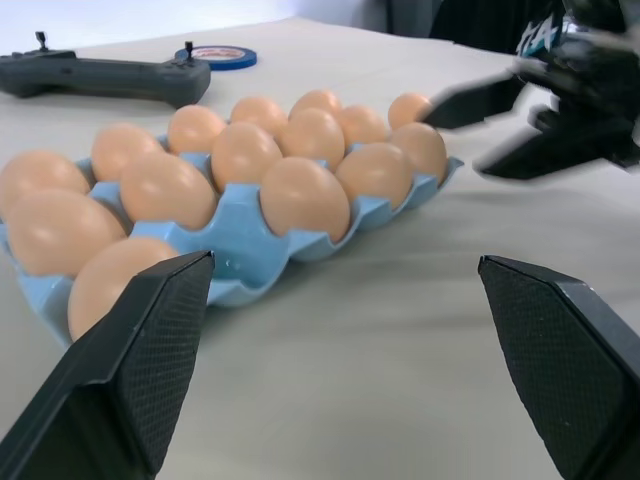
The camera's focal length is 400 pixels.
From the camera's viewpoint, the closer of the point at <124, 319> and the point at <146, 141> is the point at <124, 319>.
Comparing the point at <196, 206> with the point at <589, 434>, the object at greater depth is the point at <196, 206>.
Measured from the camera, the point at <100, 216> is 17cm away.
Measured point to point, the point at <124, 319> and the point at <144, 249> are 10cm apart.
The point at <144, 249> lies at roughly 15cm from the camera.
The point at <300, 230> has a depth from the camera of 18cm.
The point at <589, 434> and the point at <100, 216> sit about 18cm from each other.
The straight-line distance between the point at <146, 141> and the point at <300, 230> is 11cm.
